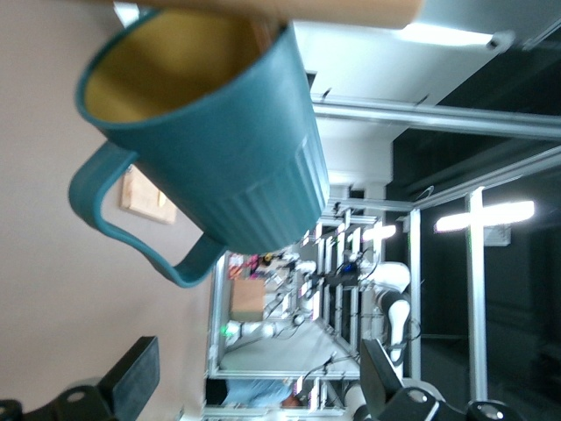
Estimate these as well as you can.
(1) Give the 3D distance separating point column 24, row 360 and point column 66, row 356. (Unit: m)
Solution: 0.083
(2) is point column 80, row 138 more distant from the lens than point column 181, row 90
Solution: Yes.
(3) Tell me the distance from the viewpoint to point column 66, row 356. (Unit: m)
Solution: 0.444
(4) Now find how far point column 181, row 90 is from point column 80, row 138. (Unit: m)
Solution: 0.361
